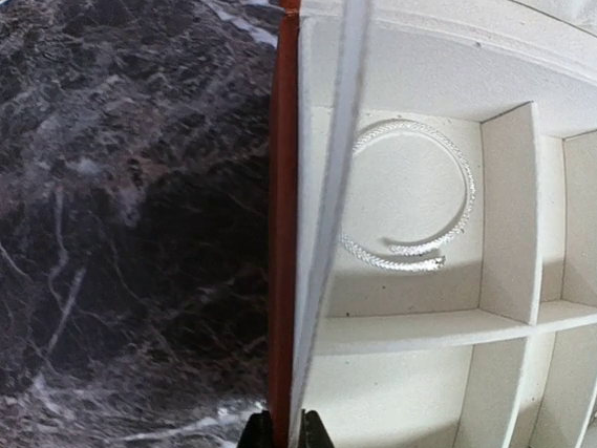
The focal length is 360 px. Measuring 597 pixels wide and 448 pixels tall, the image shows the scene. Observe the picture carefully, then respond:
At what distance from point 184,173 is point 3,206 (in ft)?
0.278

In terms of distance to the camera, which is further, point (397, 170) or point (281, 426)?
point (397, 170)

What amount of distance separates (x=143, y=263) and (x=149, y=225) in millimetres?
15

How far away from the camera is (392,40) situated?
0.269 feet

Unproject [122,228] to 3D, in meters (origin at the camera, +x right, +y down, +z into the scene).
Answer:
(-0.066, 0.001, 0.125)

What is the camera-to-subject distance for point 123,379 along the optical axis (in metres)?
0.123

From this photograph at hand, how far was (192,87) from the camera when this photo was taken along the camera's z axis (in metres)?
0.129

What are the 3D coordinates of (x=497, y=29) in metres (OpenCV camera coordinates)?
(0.055, -0.053, 0.079)

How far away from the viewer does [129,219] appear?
0.411 ft

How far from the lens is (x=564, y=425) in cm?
12.1

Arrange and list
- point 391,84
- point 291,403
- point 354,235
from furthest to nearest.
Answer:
point 354,235, point 391,84, point 291,403

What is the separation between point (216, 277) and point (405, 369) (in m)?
0.083

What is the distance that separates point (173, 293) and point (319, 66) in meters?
0.093

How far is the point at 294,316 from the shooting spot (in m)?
0.071

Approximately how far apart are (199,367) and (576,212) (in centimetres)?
17.8

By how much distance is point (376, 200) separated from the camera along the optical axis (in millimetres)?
132

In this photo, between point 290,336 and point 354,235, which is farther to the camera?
point 354,235

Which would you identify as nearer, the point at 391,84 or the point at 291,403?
the point at 291,403

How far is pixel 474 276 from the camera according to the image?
13.6cm

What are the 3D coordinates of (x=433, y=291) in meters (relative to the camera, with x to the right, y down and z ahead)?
(0.054, 0.026, 0.134)

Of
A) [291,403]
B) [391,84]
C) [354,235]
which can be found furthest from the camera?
[354,235]

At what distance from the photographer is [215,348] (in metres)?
0.128

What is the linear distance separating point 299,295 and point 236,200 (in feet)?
0.225
